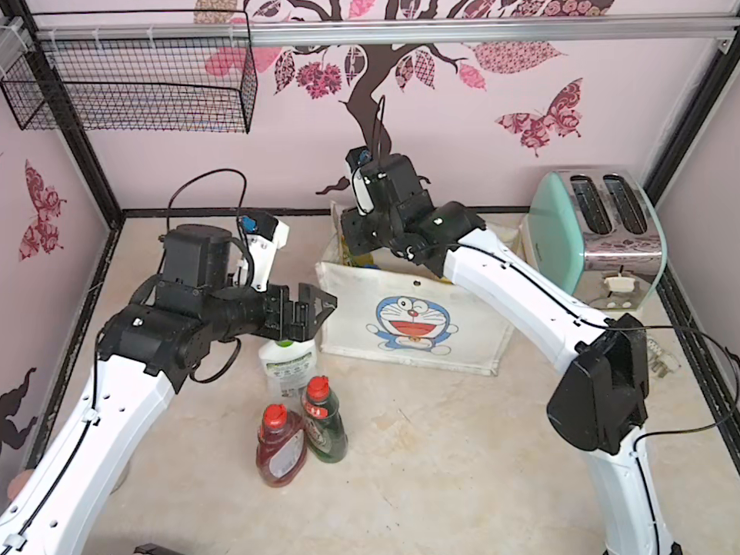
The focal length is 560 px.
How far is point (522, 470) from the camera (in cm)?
87.5
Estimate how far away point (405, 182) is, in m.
0.68
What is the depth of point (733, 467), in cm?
87.9
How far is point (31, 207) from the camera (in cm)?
98.7
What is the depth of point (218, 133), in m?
0.91
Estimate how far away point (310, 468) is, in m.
0.88
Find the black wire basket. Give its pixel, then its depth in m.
(190, 71), 0.972 m
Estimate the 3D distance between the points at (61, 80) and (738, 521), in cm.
132.1
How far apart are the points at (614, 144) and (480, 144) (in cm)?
28.5
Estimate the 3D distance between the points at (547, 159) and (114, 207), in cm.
95.4
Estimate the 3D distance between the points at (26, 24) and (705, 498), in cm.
130.7
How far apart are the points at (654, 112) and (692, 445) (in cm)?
65.1
